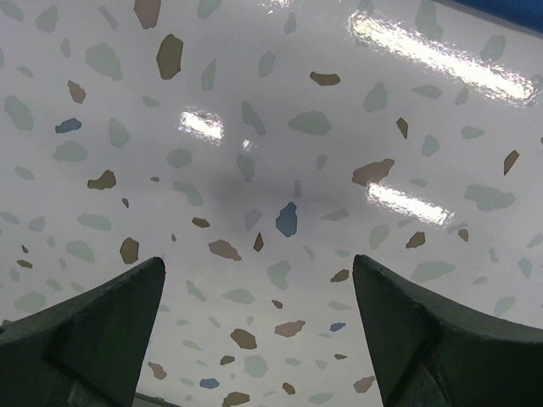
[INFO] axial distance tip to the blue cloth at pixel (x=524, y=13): 69 mm
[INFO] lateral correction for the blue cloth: right
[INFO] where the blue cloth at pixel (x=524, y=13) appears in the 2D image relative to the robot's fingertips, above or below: above
